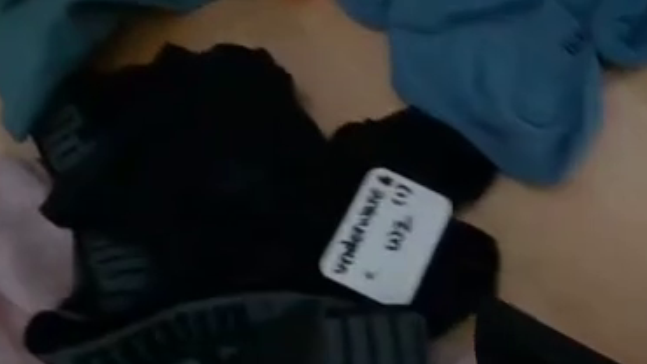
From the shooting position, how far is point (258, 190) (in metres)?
0.23

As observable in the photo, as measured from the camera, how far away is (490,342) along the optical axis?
92 mm

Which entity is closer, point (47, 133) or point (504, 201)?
point (504, 201)

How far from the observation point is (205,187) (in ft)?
0.78

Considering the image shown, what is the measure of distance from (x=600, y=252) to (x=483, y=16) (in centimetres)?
11.5

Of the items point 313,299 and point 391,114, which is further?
point 391,114

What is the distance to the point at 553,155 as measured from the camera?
0.23 metres

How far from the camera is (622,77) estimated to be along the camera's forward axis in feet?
0.81

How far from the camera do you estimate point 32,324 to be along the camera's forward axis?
23.7 cm

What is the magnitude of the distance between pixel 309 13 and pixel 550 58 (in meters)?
0.12

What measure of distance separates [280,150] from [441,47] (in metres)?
0.09

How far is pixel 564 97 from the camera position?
235 millimetres

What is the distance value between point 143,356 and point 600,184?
0.663 feet

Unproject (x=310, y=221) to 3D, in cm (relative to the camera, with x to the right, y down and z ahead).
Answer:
(-0.5, 1.6, 22.1)

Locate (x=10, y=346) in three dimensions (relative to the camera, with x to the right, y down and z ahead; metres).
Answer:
(-0.149, 0.078, 0.270)

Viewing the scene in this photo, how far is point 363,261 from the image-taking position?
0.21 metres

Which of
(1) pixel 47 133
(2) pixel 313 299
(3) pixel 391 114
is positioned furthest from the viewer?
(1) pixel 47 133

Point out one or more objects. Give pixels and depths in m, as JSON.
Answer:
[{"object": "black garment", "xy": [221, 187], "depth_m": 0.236}]
